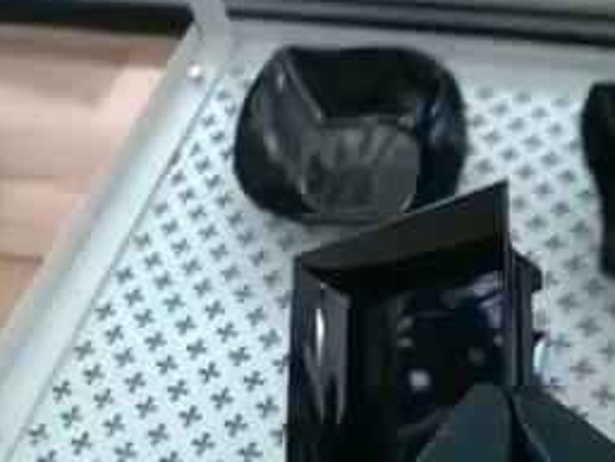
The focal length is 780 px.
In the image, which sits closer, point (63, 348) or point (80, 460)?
point (80, 460)

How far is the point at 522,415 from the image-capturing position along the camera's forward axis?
0.295 ft

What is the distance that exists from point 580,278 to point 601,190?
31 millimetres

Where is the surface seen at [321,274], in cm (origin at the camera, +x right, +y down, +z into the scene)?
(0.3, 0.9, 16.1)

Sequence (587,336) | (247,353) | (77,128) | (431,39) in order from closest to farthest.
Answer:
(587,336), (247,353), (431,39), (77,128)

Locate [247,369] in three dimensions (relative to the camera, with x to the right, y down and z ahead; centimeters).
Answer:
(-1.9, 4.6, 26.5)

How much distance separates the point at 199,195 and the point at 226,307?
0.06 m

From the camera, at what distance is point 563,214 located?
0.898 feet

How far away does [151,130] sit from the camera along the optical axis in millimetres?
349

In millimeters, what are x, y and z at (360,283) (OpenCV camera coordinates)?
(11, 11, 158)

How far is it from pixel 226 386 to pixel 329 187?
7.9cm

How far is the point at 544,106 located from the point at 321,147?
0.09 meters

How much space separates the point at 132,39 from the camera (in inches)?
15.64

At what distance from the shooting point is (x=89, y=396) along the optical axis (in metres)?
0.27

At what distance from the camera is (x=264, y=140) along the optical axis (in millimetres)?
299

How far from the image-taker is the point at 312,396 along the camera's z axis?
0.15 m

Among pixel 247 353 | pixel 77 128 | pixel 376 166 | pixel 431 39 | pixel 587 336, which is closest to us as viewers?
pixel 587 336

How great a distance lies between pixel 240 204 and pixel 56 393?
0.09 metres

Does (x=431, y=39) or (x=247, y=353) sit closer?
(x=247, y=353)

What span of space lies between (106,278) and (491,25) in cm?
18.3

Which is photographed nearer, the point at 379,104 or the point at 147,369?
the point at 147,369

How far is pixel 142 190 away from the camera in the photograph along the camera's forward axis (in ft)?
1.07

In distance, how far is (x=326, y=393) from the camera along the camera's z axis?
15.5cm
